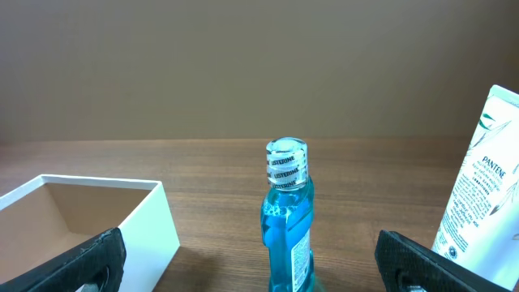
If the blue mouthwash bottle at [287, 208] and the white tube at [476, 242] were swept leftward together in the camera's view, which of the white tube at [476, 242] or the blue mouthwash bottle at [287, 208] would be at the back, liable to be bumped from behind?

The white tube.

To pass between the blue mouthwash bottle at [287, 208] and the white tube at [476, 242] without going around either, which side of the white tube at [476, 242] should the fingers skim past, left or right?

Left.

